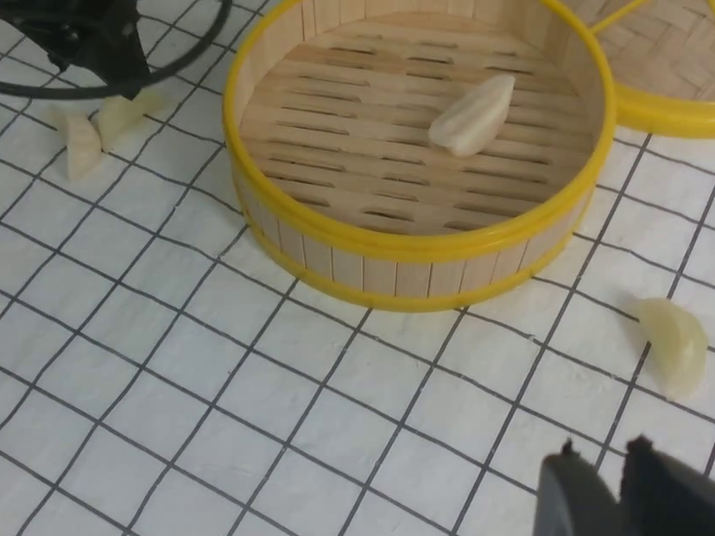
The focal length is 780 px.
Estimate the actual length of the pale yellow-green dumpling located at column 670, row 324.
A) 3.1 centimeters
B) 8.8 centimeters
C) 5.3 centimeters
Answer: C) 5.3 centimeters
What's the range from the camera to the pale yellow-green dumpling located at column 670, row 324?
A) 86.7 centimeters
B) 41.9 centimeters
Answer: B) 41.9 centimeters
